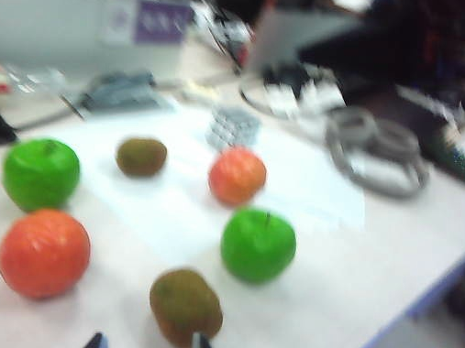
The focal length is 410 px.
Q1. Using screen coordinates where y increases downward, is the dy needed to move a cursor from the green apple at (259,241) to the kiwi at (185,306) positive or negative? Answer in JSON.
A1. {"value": "positive"}

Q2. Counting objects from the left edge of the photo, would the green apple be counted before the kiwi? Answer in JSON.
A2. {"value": "no"}

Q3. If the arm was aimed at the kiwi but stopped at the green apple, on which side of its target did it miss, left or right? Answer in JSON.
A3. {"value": "right"}

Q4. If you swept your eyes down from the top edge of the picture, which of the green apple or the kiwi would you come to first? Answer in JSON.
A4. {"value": "the green apple"}

